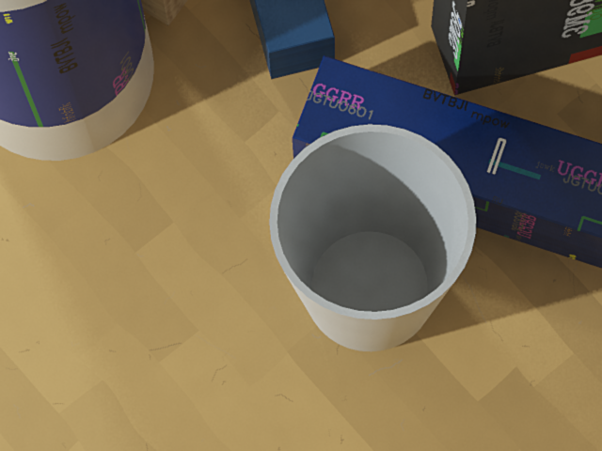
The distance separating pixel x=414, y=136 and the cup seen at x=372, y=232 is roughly 90 mm.
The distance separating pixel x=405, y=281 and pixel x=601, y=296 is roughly 85 mm.
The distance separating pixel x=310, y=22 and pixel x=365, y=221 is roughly 92 mm.
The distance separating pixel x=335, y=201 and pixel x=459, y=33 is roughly 89 mm.
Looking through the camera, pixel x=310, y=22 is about 844 mm away.
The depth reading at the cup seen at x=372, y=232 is 839 mm.
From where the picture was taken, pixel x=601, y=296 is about 832 mm away.
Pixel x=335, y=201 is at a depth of 806 mm.
